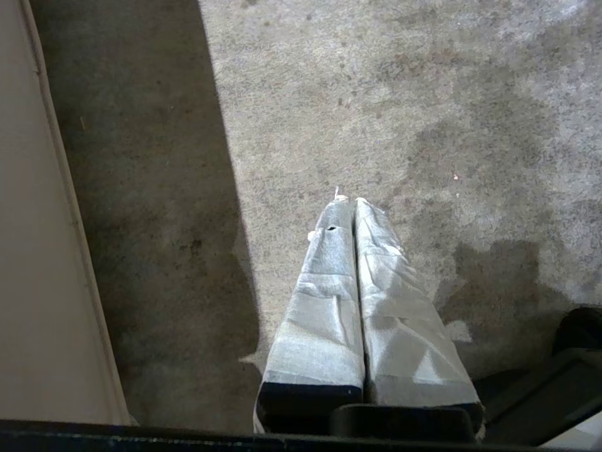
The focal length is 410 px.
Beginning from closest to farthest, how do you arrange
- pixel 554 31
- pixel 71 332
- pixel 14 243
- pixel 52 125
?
pixel 14 243 → pixel 71 332 → pixel 52 125 → pixel 554 31

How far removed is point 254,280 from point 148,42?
34.2 cm

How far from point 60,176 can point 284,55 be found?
0.302m

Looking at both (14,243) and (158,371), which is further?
(158,371)

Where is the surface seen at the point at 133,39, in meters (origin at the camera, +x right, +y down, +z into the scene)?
(-0.218, -0.244, 0.537)

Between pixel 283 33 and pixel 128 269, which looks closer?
pixel 283 33

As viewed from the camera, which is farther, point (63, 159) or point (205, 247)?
point (205, 247)

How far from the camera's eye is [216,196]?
21.58 inches

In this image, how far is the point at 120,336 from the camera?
1.889ft

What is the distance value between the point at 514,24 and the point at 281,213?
37.9 centimetres

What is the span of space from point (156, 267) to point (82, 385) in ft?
0.721

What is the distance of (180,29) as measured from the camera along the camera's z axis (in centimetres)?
53.1

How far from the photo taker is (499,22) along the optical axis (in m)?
0.501

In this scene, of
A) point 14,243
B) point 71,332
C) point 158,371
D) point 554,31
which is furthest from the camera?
point 158,371

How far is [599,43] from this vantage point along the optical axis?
494 millimetres

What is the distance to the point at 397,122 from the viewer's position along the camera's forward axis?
20.57 inches

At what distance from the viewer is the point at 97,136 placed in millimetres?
551

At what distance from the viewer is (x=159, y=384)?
580mm

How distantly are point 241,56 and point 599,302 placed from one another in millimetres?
576

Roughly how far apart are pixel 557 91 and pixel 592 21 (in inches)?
3.67

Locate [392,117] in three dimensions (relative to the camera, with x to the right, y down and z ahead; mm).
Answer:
(118, -140, 522)

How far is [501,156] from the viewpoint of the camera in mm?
516

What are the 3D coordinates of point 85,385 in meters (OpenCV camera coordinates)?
(-0.193, 0.143, 0.364)
